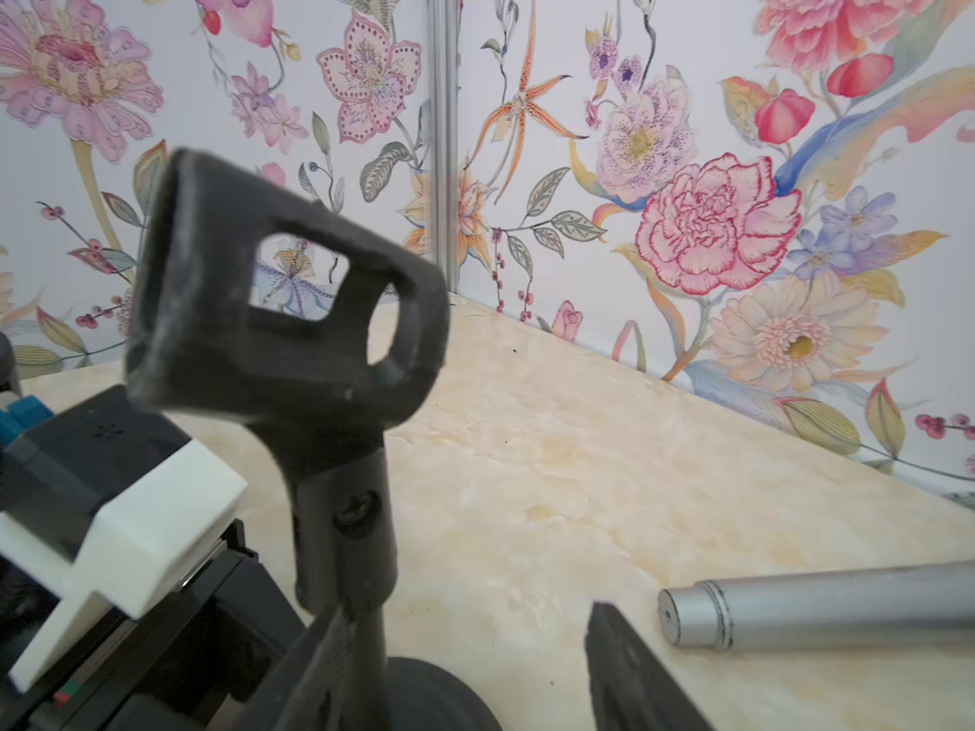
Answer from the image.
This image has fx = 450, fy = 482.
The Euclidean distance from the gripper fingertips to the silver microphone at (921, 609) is 27.4 centimeters.
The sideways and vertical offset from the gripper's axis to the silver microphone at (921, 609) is 23.2 centimeters to the right and 11.2 centimeters down.
